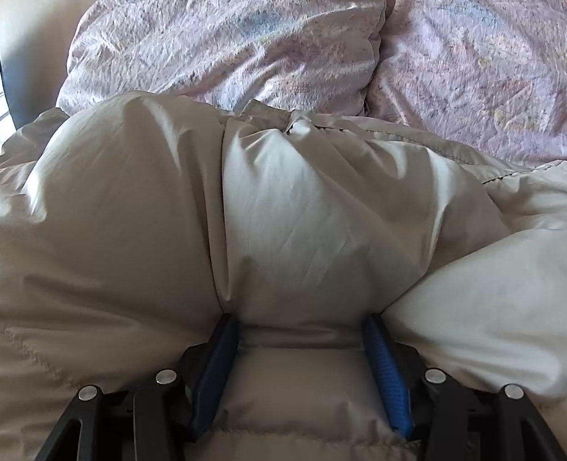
[request] Estimate depth: the spot at (499, 93).
[reply] 226 millimeters.
[request] I want to know how far the spot at (404, 64) is from the camera.
[reply] 272 millimeters.
[request] camera-to-spot at (369, 33) minus camera-to-spot at (341, 336)?
[reply] 167 millimeters.
[request] Between the spot at (288, 18) and the spot at (87, 83), what's closest to the camera?
[reply] The spot at (288, 18).
[request] What's the z-distance of the spot at (421, 120) from the camera?
[reply] 280 millimeters.
